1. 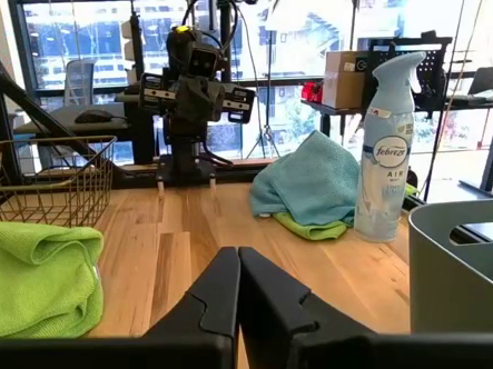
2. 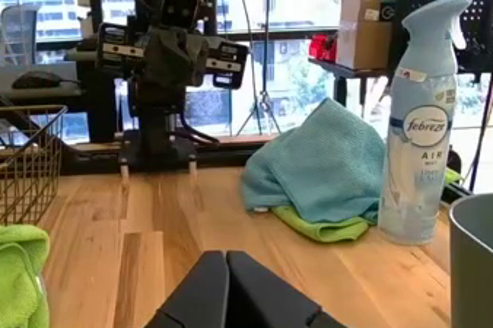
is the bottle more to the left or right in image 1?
Right.

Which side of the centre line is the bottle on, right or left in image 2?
Right.

